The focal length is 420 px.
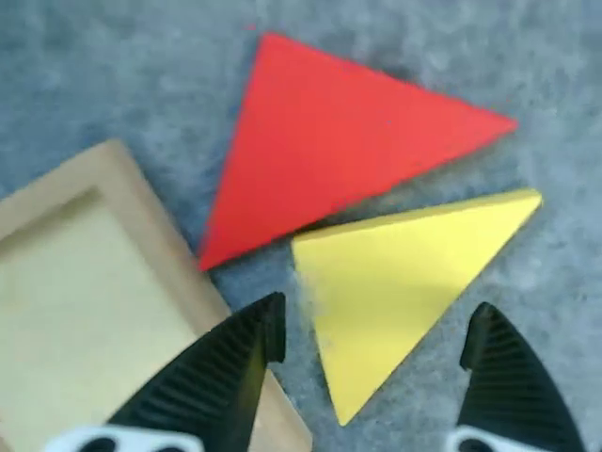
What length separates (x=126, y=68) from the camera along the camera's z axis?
0.118 metres

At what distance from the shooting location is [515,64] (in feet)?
0.358

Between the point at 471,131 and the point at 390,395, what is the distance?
91 mm

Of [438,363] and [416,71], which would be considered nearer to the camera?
[416,71]

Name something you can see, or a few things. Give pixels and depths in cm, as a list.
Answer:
- wooden tray (168, 247): 12.4 cm
- yellow triangle (394, 279): 12.1 cm

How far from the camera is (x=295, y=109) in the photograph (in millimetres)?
109

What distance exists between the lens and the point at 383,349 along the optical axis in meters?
0.129

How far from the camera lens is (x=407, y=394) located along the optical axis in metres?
0.144

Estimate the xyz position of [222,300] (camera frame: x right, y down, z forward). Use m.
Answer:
(-0.028, 0.024, 0.134)

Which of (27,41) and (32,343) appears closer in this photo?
(27,41)

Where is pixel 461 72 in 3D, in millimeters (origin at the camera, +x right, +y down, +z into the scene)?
(39, -40, 111)

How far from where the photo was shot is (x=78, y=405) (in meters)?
0.155

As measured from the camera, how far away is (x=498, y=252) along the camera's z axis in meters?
0.126

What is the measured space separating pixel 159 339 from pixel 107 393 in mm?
32

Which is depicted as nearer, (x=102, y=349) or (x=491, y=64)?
(x=491, y=64)

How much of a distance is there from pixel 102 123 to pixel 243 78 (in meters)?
0.044

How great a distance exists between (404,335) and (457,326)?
0.020 meters

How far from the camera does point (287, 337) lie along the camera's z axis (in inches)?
5.58
